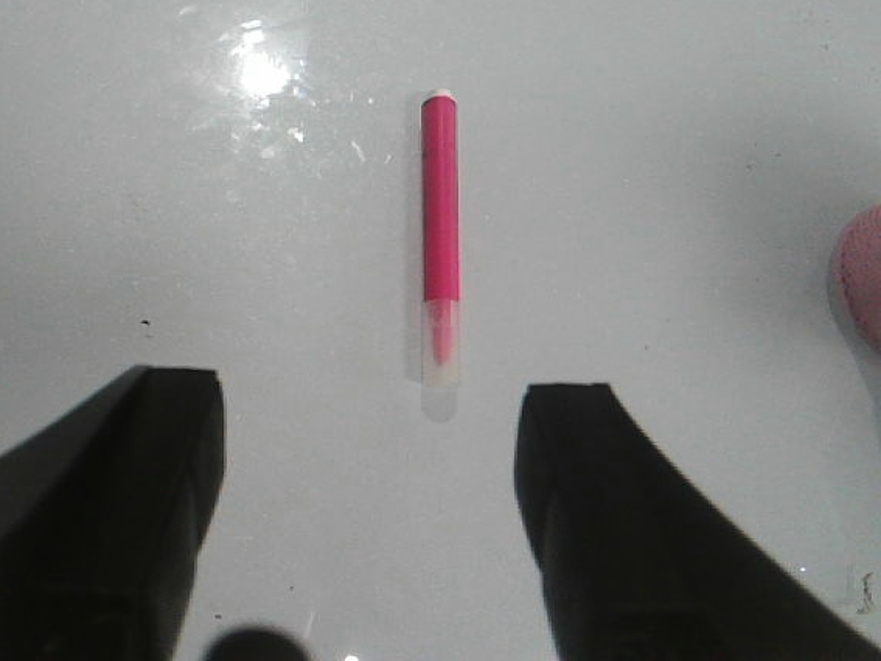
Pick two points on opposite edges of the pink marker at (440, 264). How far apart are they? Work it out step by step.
Real span ≈ 12.8 cm
Edges: (439, 90), (441, 384)
Apparent span = √((441 - 439)² + (384 - 90)²) = 294 px
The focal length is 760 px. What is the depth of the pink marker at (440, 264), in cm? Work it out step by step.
Depth = focal length · real span / apparent span = 760 · 12.8 / 294 = 33.1 cm
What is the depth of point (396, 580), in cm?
29.3
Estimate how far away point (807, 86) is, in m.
0.380
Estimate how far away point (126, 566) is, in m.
0.077
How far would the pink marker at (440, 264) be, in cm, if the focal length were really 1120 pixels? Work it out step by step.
Depth = focal length · real span / apparent span = 1120 · 12.8 / 294 = 48.8 cm
